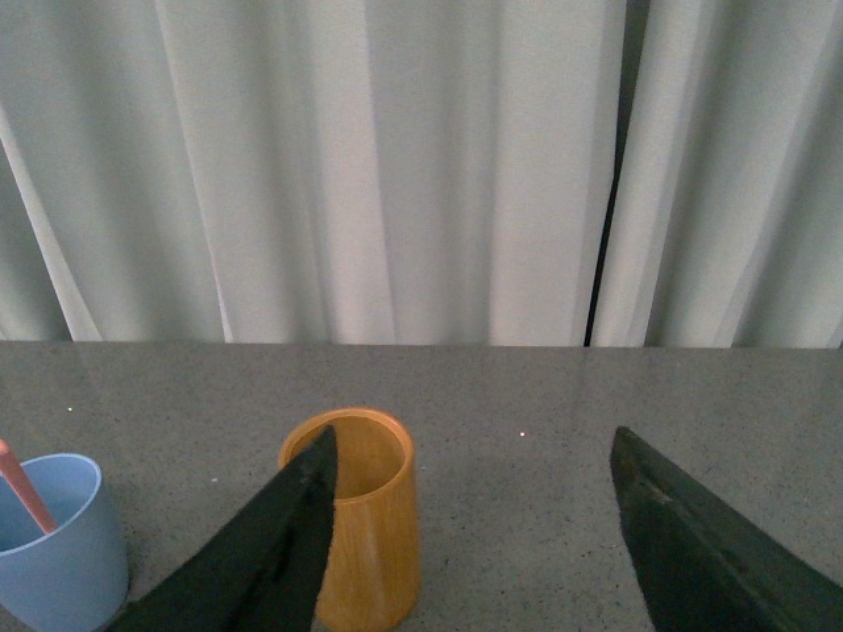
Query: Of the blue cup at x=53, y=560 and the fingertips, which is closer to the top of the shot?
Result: The fingertips are closer to the top edge than the blue cup at x=53, y=560.
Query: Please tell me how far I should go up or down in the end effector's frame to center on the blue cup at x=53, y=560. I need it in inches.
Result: For the arm to point straight at the blue cup at x=53, y=560, its up/down shift in the end effector's frame is 7.7 inches down.
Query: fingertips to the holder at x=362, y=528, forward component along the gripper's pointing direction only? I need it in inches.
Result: Approx. 4.6 inches.
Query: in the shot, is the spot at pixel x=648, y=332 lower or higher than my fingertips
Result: The spot at pixel x=648, y=332 is higher in the shot.
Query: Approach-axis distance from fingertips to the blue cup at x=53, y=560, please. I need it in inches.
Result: 4.4 inches ahead.
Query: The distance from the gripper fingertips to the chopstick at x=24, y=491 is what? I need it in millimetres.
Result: The chopstick at x=24, y=491 is 268 millimetres away.
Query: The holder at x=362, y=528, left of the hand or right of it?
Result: The answer is left.
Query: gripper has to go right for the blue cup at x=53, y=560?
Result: no
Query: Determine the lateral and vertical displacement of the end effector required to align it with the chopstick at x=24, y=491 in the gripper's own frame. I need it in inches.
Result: Shift 8.2 inches to the left and 5.2 inches down.
